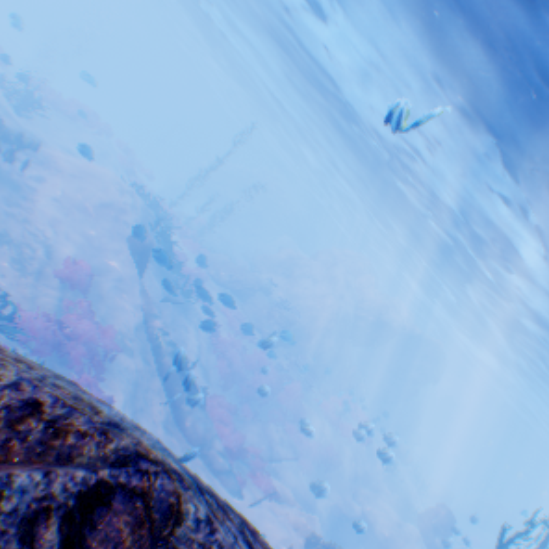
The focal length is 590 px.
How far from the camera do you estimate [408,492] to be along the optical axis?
36029 millimetres

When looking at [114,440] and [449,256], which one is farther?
[449,256]

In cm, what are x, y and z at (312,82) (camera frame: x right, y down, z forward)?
(217, -952, 3030)

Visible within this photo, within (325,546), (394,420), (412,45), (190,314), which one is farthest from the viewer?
(394,420)

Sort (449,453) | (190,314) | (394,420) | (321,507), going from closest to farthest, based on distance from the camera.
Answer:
(190,314), (321,507), (394,420), (449,453)

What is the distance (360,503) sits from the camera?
100ft

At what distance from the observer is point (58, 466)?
2010mm

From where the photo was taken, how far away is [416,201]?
2989 cm

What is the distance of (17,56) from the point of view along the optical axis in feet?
183

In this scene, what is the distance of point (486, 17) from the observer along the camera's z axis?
1218cm

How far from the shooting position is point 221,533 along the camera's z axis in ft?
6.82

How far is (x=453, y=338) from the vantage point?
2473 inches

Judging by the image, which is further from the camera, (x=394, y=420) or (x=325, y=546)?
(x=394, y=420)

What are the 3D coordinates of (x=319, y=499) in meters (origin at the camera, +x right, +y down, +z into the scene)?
(2.43, 11.22, 28.84)

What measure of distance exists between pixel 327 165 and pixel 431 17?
107 ft

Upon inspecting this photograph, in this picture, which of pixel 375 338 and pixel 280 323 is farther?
pixel 375 338

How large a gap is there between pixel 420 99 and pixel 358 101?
22.1ft

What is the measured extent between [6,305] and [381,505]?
22.8 meters

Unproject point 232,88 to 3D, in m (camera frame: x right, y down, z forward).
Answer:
(-3.57, -18.58, 62.26)

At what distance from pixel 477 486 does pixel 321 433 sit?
46207 millimetres

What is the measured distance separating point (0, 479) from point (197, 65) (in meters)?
79.7

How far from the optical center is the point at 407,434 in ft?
153

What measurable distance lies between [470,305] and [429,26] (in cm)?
2715
